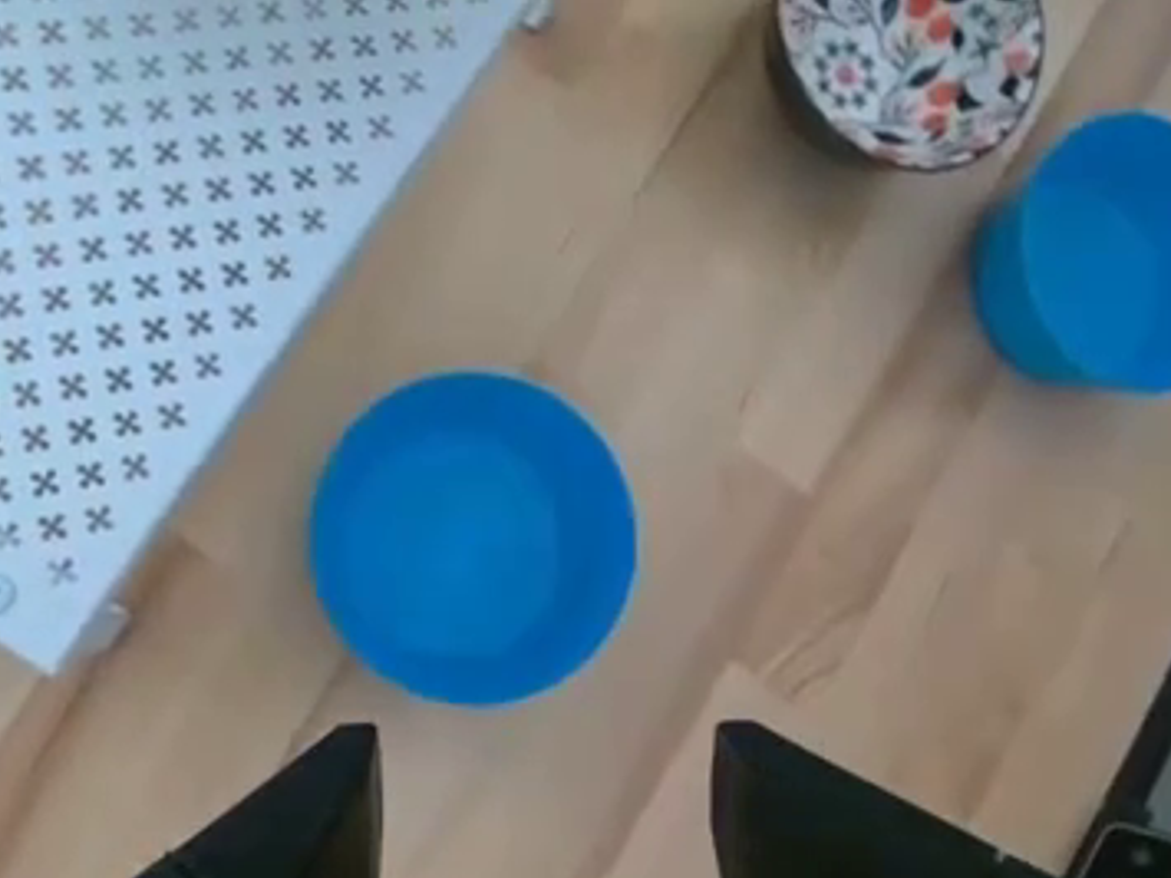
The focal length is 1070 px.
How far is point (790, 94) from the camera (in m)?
0.433
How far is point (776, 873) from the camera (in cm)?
8.9
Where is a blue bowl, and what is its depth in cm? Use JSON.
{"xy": [473, 546], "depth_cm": 42.8}
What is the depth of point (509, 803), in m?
0.433
